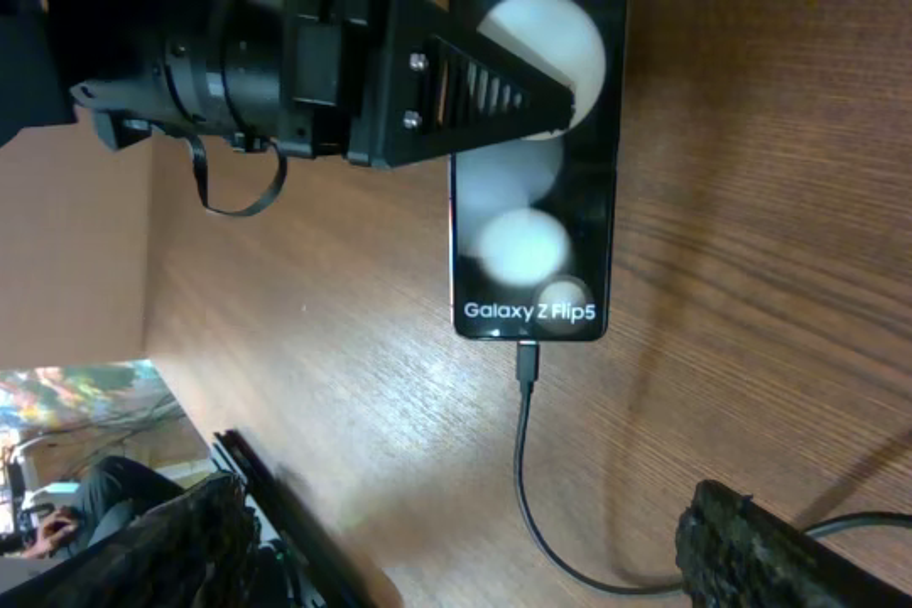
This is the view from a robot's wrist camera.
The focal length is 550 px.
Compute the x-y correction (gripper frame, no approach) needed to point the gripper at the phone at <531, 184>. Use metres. right: 0.022, up: 0.025
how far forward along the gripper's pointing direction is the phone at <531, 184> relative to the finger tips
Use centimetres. 13.9
